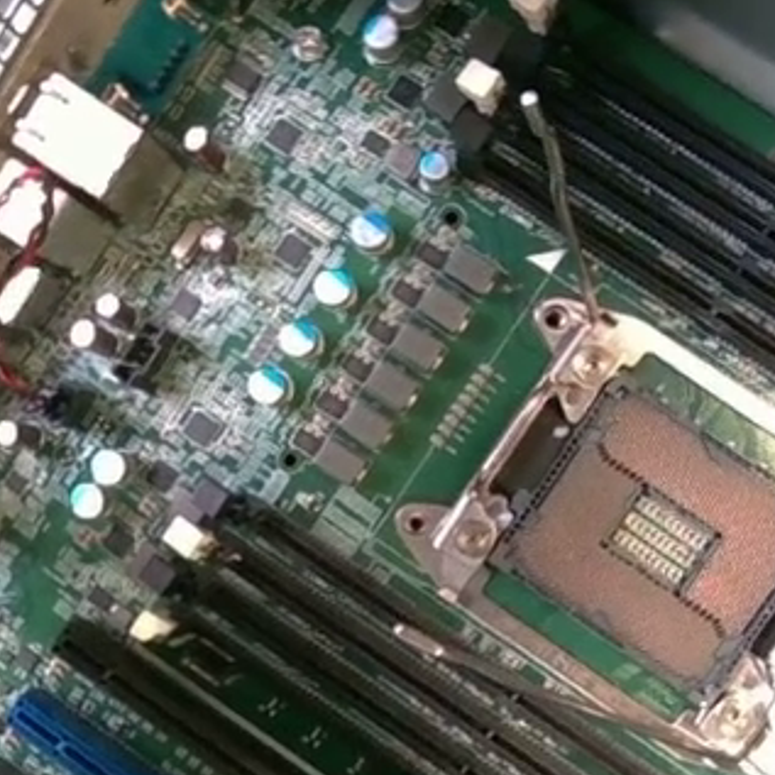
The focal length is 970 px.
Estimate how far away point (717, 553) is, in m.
0.21
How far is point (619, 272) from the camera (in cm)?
21.6
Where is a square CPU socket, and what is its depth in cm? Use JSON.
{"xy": [658, 529], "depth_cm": 21.8}
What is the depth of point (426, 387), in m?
0.22
